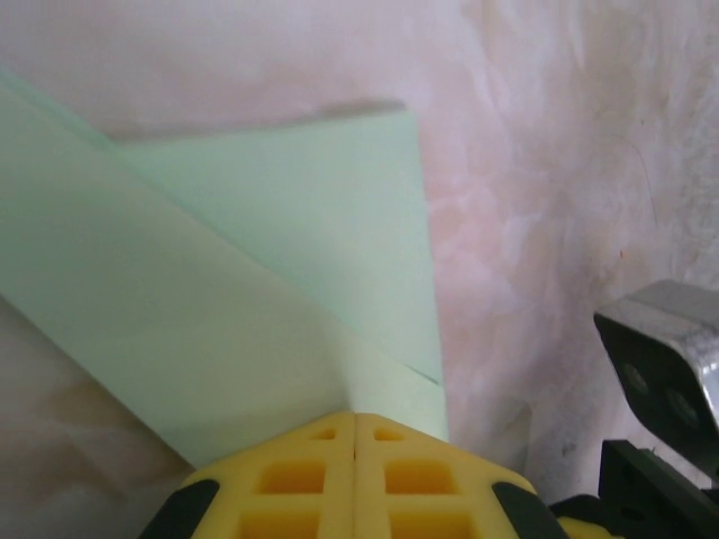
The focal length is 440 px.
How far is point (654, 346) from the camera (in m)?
0.10
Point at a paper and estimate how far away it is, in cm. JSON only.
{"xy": [218, 354], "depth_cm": 7.3}
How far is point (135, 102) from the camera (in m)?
0.06
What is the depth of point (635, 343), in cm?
10.9
